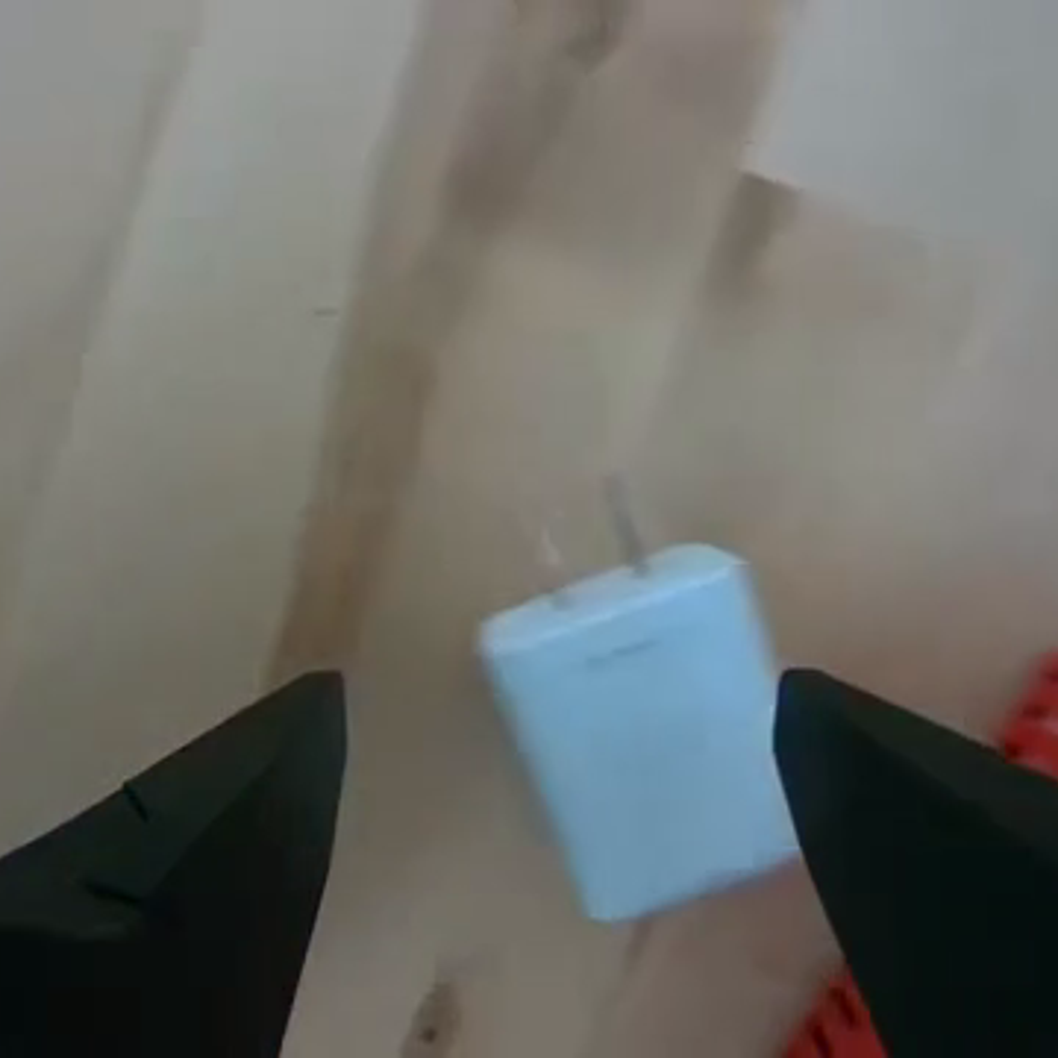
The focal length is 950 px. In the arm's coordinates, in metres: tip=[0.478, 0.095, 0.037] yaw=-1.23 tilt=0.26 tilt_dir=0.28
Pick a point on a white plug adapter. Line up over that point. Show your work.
White plug adapter: pixel (639, 730)
Spot straight below the gripper: (551, 663)
Gap right in the image ~ 0.012 m
Gap up in the image ~ -0.009 m
Image right, in the arm's axes = (cos(yaw), sin(yaw)) = (cos(-1.23), sin(-1.23)) = (0.334, -0.942)
Image up, in the arm's axes = (-sin(yaw), cos(yaw)) = (0.942, 0.334)
Move = gap right * image right + gap up * image up = 0.012 * (0.334, -0.942) + (-0.009) * (0.942, 0.334) = (-0.004, -0.014) m
Goal = tip + move = (0.478, 0.095) + (-0.004, -0.014) = (0.474, 0.081) m
Length of the move = sqrt((-0.004)**2 + (-0.014)**2) = 0.015 m
Lined up to begin with (within 0.02 m)? 0.015 < 0.02, so yes
